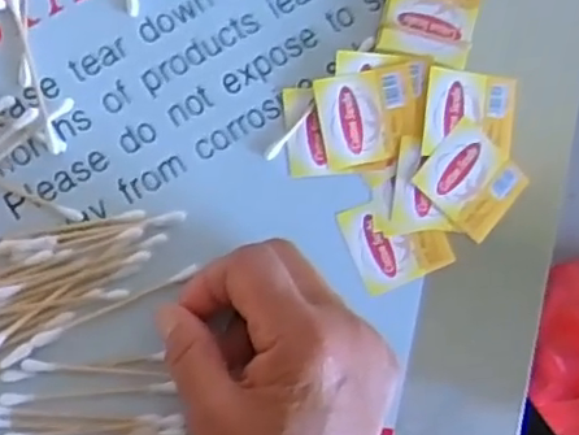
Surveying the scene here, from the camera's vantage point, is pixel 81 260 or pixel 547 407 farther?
pixel 547 407

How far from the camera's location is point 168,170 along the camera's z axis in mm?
340

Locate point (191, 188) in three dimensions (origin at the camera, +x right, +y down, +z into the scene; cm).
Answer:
(-4.2, -1.2, 34.1)

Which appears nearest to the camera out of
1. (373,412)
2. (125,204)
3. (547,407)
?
(373,412)

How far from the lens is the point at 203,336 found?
11.70 inches

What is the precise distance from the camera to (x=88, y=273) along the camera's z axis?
32.3 cm

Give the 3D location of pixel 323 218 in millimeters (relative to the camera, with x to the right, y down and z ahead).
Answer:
(15, 1, 349)

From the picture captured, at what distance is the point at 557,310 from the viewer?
0.829 metres

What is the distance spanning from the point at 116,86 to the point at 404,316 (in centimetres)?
16.0

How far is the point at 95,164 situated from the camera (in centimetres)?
33.5

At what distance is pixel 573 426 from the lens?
742 mm

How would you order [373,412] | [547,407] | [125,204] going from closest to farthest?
[373,412] → [125,204] → [547,407]

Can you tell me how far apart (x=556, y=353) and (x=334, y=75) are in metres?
0.526

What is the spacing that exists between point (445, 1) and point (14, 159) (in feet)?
0.653

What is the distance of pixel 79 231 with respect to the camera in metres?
0.327

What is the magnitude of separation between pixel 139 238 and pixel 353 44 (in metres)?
0.129

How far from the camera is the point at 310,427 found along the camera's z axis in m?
0.270

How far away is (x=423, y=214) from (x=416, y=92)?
0.177 ft

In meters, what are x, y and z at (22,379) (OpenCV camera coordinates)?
(-0.108, 0.066, 0.313)

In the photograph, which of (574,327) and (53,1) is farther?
(574,327)

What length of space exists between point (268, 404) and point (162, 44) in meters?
0.166

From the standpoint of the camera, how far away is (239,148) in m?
0.346

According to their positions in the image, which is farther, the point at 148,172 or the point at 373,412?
the point at 148,172
